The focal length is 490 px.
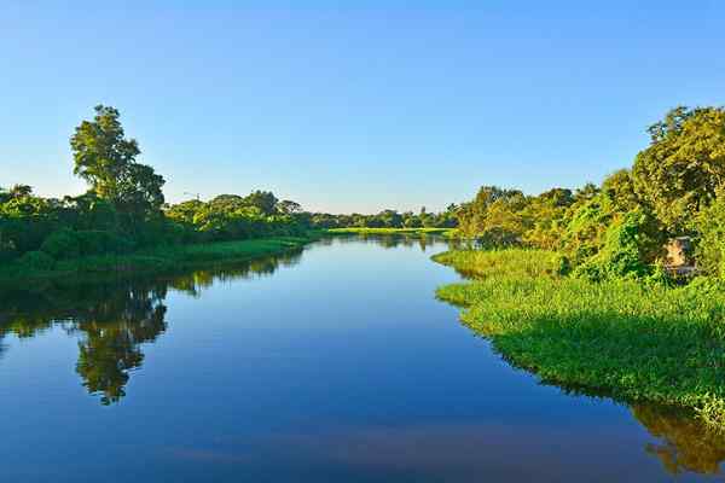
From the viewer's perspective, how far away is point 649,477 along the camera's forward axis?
992 centimetres

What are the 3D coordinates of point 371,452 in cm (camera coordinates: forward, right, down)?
(1118, 21, 482)

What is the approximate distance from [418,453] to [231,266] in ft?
153

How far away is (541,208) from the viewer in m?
53.3

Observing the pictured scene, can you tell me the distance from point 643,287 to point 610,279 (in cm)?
321

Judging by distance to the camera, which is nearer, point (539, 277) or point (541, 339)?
point (541, 339)

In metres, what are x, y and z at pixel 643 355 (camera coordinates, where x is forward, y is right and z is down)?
(14.42, 8.29, 3.37)

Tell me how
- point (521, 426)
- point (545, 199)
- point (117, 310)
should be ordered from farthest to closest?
point (545, 199) → point (117, 310) → point (521, 426)

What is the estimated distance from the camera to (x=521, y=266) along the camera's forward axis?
1501 inches

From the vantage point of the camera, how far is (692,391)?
12648 millimetres

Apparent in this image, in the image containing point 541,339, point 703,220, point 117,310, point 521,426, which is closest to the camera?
point 521,426

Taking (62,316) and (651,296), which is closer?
(651,296)

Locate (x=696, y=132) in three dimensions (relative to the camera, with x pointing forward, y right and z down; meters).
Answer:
(28.47, 19.46, -6.37)

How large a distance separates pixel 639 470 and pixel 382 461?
5379mm

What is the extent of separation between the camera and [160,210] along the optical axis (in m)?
59.5

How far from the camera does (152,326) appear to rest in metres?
24.7

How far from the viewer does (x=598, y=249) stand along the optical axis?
29.8 metres

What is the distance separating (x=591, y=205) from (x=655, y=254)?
664 centimetres

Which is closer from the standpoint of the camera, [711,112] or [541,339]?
[541,339]

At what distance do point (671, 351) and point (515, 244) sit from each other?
43.5 m

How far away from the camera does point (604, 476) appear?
10023mm

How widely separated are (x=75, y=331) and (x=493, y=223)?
45853 mm

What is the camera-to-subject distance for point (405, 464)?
10578 mm
